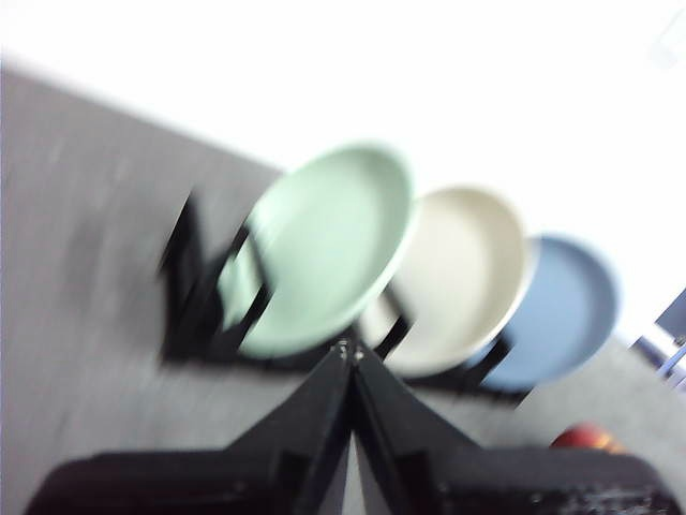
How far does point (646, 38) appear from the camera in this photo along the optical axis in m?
0.868

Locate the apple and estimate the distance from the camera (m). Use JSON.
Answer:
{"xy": [584, 438], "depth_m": 0.445}

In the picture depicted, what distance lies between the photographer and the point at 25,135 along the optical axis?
49.8cm

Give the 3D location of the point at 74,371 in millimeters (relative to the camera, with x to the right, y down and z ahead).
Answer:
(-174, 72, 308)

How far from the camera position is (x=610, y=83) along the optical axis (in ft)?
2.958

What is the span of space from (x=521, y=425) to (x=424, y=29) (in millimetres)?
575

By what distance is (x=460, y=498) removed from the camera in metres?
0.052

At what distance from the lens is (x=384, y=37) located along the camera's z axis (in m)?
0.733

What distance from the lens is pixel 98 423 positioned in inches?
11.35

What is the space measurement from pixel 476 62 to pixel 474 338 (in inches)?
22.02

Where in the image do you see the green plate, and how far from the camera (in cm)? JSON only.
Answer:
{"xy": [323, 247], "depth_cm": 41.3}

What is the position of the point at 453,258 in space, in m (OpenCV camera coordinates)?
(0.104, 0.000, 0.492)

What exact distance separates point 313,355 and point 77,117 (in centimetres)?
42.6

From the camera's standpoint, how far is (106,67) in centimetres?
64.3

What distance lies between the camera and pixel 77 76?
0.639 meters

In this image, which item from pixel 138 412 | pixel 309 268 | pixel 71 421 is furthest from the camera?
pixel 309 268

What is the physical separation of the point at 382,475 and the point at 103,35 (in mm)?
703

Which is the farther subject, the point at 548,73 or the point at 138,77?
the point at 548,73

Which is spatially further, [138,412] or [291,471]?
[138,412]
